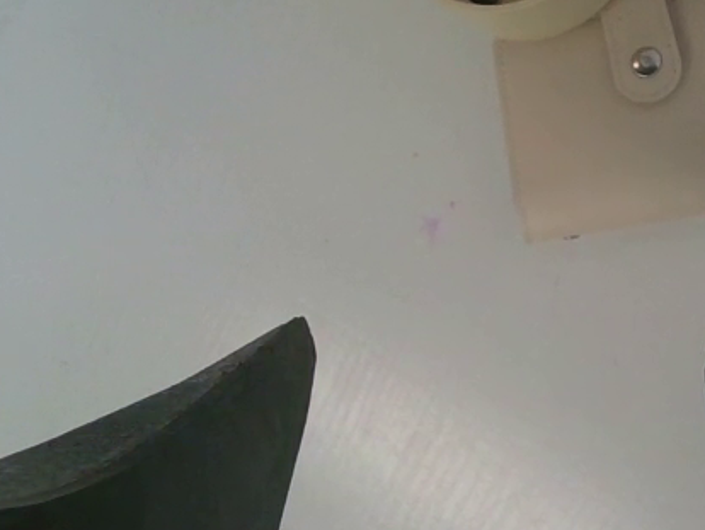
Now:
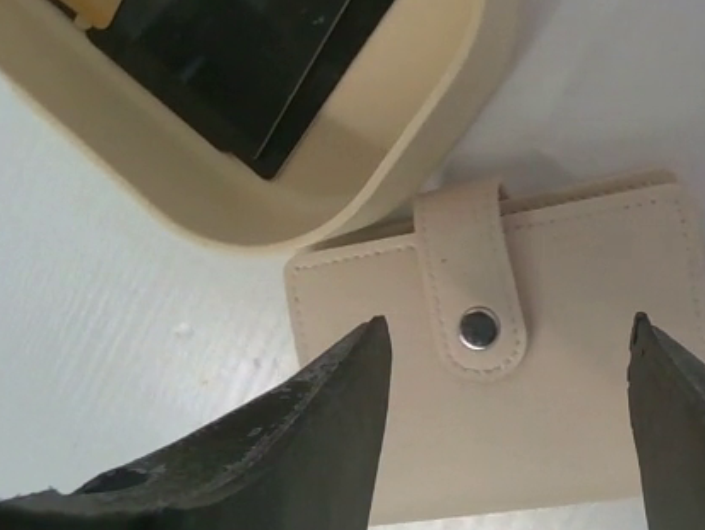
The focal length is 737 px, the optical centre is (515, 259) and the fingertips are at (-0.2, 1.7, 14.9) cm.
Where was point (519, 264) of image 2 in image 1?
[676, 19]
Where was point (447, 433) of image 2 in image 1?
[612, 149]
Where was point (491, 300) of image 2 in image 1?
[655, 41]
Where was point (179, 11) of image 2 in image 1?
out of view
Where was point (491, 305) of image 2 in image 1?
[655, 45]
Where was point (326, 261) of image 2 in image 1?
[526, 33]
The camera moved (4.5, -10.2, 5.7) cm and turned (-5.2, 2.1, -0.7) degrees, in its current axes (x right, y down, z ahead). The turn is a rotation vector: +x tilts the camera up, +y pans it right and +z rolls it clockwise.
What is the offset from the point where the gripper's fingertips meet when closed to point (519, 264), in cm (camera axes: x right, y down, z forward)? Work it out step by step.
Match in image 1: (676, 19)
Lens distortion: small
Corrected for the turn = (676, 19) rotated by (5.2, -2.1, 0.7) degrees = (656, -53)
Shift in y = -53 - 264 = -317 px
Pixels from centre = -53 - 259 = -312 px
Depth = (focal length * move down - pixels from centre * move ahead) / shift = (737 * (-10.2) - (-312) * 5.7) / (-317) = (-7517.4 - (-1778.4)) / (-317) = -5739 / (-317) = 18.1 cm
Right of the camera = (x - centre x) * depth / focal length = (519 - 515) * 18.1 / 737 = 0.1 cm
Down from the camera = (y - centre y) * depth / focal length = (264 - 259) * 18.1 / 737 = 0.1 cm
Offset = (right, down, depth) - fingertips = (0.1, 0.1, 18.1) - (-0.2, 1.7, 14.9) = (0.3, -1.6, 3.2) cm
Between the fingers? no
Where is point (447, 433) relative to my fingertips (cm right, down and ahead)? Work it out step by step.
Match in image 1: (612, 149)
Lens distortion: small
Corrected for the turn = (612, 149) rotated by (5.2, -2.1, 0.7) degrees = (588, 81)
Shift in y = 81 - 433 = -352 px
Pixels from centre = 81 - 259 = -178 px
Depth = (focal length * move down - pixels from centre * move ahead) / shift = (737 * (-10.2) - (-178) * 5.7) / (-352) = (-7517.4 - (-1014.6)) / (-352) = -6502.8 / (-352) = 18.5 cm
Right of the camera = (x - centre x) * depth / focal length = (447 - 515) * 18.5 / 737 = -1.7 cm
Down from the camera = (y - centre y) * depth / focal length = (433 - 259) * 18.5 / 737 = 4.4 cm
Offset = (right, down, depth) - fingertips = (-1.7, 4.4, 18.5) - (-0.2, 1.7, 14.9) = (-1.5, 2.7, 3.6) cm
Between the fingers? no
